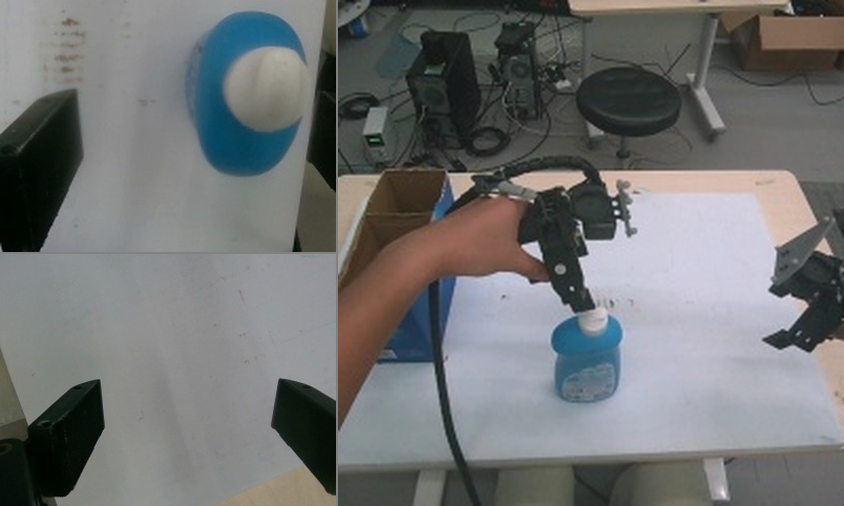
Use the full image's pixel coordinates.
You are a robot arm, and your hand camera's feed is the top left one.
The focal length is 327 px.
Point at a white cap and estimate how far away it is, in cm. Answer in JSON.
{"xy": [264, 89], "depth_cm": 11.8}
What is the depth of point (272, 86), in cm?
11.7
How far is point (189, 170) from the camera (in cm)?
32.1
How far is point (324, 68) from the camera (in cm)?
52.6
